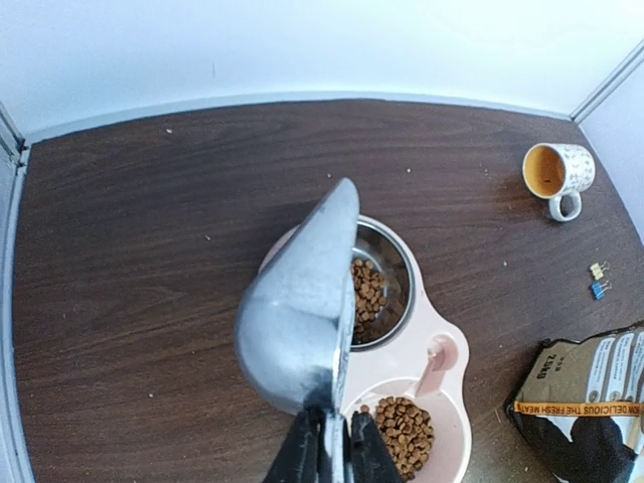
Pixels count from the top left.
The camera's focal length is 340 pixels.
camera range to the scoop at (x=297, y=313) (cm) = 9.5
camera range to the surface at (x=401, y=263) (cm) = 31.4
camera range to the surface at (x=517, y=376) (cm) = 34.9
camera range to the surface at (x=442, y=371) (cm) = 28.2
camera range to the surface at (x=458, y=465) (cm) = 24.7
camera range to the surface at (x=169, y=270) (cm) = 30.5
